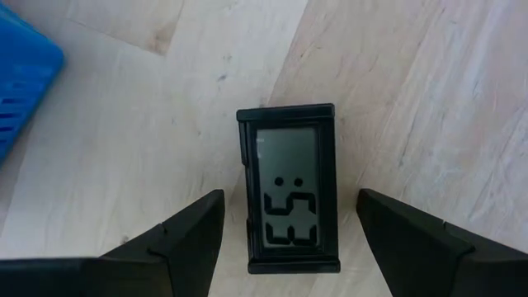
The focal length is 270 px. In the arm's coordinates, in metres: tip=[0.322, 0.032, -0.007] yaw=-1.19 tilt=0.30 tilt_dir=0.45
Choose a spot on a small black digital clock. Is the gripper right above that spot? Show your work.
Small black digital clock: at (289, 198)
Where the gripper would land: (290, 197)
Offset right in the image ≈ -0.001 m
Offset up in the image ≈ 0.000 m
Image right, in the arm's axes = (cos(yaw), sin(yaw)) = (cos(-1.19), sin(-1.19)) = (0.372, -0.928)
Image up, in the arm's axes = (-sin(yaw), cos(yaw)) = (0.928, 0.372)
Move = offset right × image right + offset up × image up = -0.001 × (0.372, -0.928) + 0.000 × (0.928, 0.372) = (0.000, 0.001) m
New position = tip + move = (0.322, 0.032) + (0.000, 0.001) = (0.322, 0.033) m
Distance to move = √(0.000² + 0.001²) = 0.001 m
Lined up (within 0.02 m)? 0.001 < 0.02, so yes
